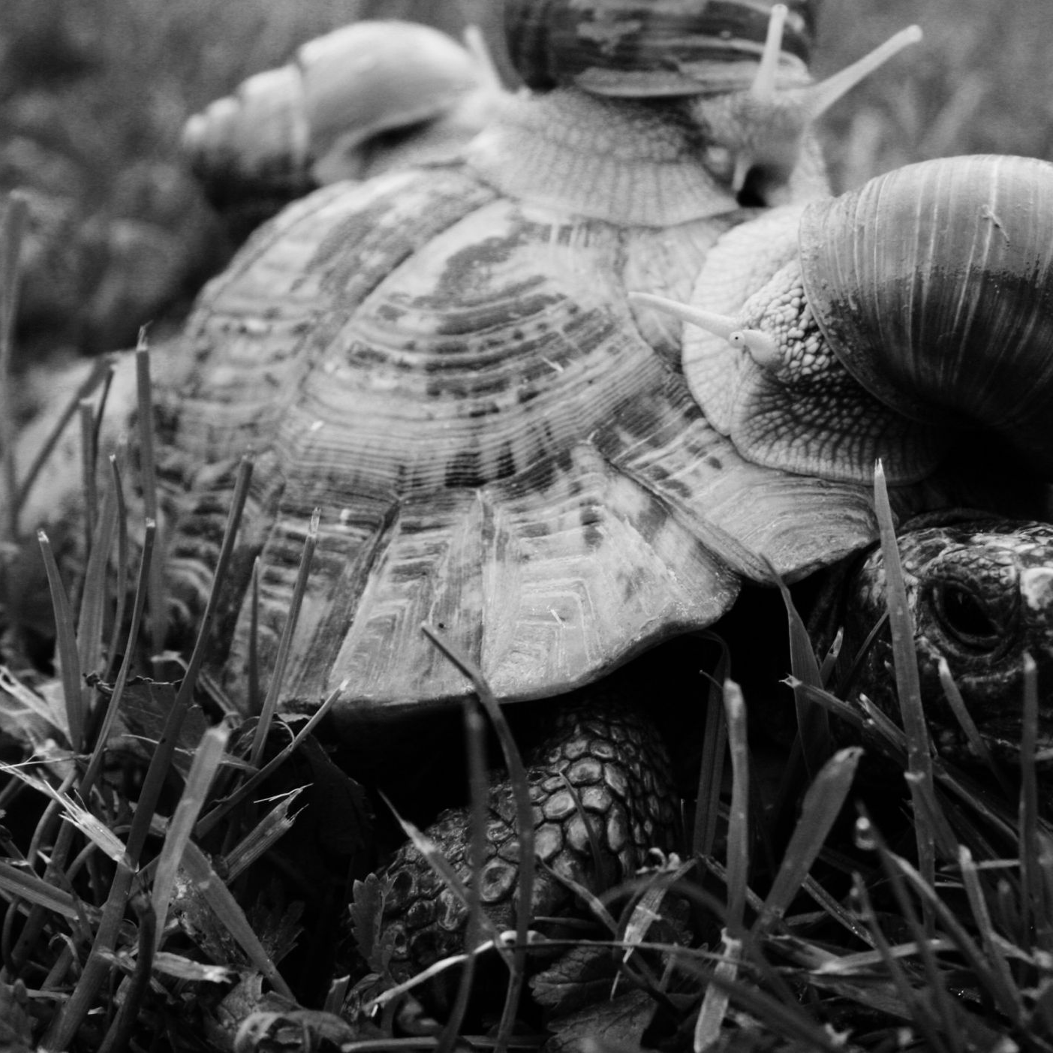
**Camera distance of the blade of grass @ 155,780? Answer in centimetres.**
21.9 centimetres.

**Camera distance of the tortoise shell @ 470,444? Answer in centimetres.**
24.1 centimetres.

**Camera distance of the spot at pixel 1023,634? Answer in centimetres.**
21.1 centimetres.

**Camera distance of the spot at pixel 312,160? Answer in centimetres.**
30.3 centimetres.

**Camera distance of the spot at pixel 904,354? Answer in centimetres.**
21.9 centimetres.

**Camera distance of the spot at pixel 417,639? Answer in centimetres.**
23.0 centimetres.

